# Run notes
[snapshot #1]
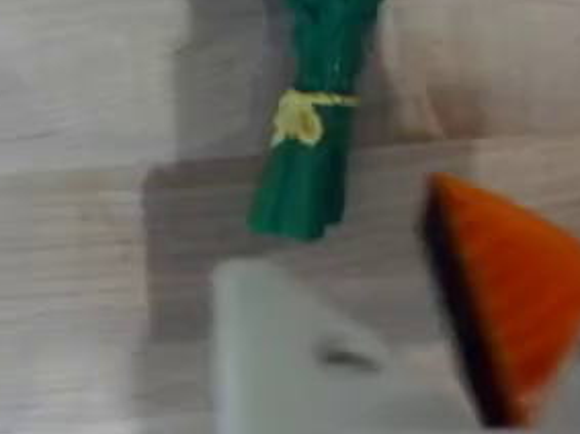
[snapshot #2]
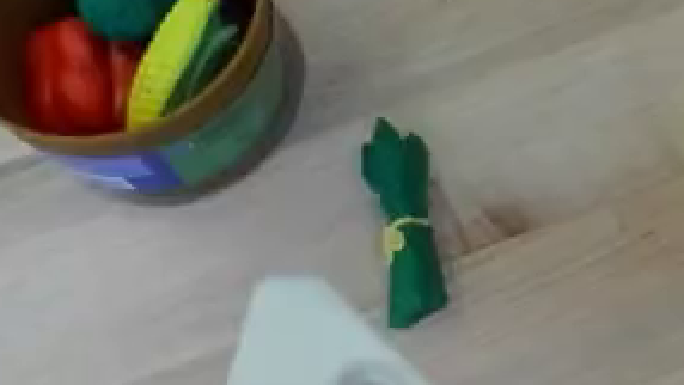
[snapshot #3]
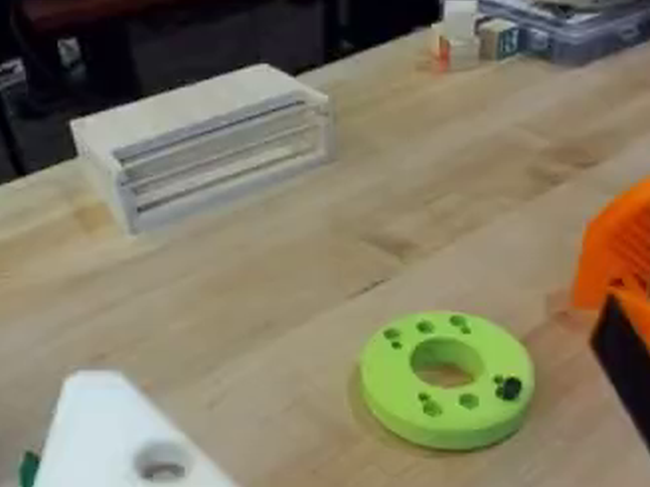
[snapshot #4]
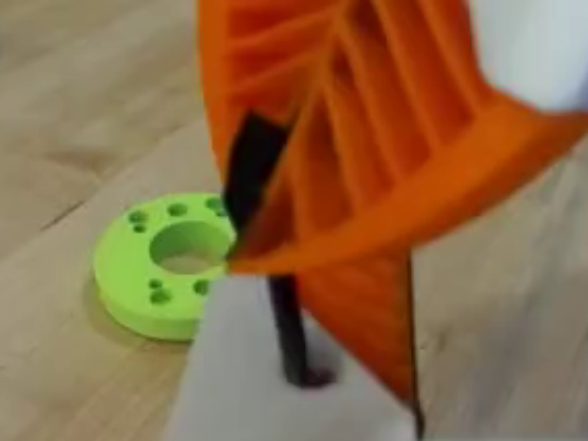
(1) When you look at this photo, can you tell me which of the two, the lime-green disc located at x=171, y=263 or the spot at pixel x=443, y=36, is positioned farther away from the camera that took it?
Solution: lime-green disc located at x=171, y=263
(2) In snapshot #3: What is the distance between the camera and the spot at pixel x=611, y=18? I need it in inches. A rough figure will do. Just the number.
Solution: 29
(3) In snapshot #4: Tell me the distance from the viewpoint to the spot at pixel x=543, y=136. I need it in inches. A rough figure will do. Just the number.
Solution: 4
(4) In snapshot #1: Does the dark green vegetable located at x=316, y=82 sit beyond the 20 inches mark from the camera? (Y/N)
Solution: N.
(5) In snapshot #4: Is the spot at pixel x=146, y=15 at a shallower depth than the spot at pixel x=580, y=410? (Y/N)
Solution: N.
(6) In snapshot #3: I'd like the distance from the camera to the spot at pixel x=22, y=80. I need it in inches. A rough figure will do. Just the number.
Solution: 126
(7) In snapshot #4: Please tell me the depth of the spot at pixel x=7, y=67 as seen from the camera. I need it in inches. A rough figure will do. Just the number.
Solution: 21
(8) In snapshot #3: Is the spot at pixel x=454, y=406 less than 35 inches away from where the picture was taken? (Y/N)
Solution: Y.
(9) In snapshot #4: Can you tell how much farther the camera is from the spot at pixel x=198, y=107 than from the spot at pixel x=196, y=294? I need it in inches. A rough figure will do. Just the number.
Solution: 6
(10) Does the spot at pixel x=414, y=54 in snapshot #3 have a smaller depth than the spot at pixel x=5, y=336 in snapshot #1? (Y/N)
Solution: N.
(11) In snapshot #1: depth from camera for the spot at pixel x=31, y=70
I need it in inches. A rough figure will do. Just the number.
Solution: 9
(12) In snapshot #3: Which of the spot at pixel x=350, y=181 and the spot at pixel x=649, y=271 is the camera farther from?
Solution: spot at pixel x=350, y=181
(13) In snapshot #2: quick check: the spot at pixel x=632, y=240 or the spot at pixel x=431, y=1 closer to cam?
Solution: spot at pixel x=632, y=240
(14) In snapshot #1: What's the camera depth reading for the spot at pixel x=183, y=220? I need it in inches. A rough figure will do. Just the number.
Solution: 10
